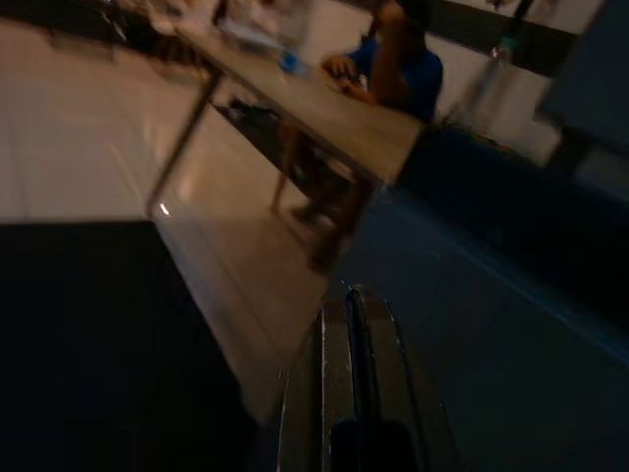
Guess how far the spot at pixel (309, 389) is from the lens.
0.076m.

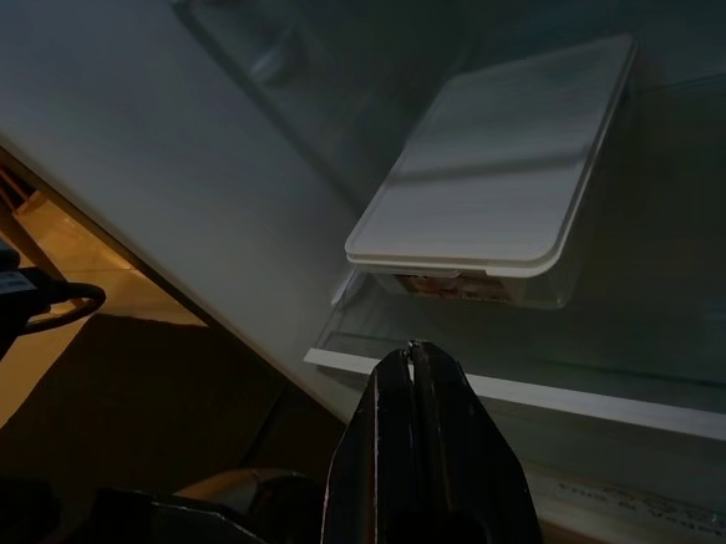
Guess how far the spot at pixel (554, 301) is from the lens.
0.253m.

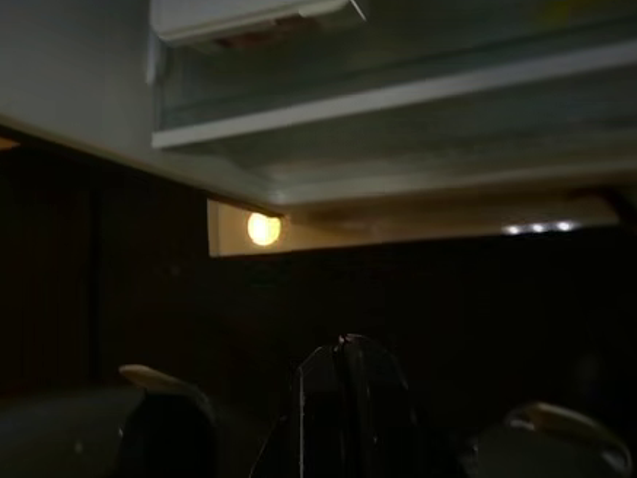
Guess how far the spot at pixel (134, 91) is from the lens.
0.460m.

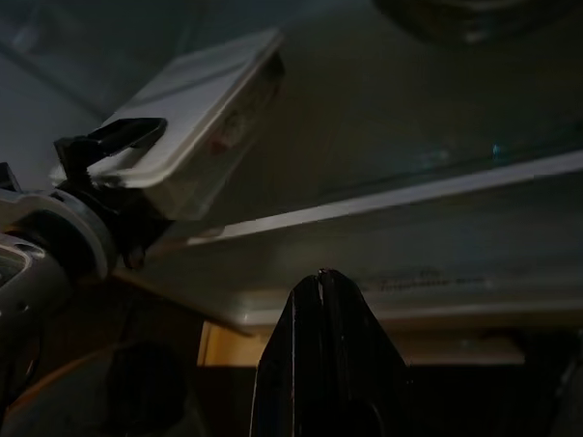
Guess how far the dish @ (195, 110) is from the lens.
0.274m.

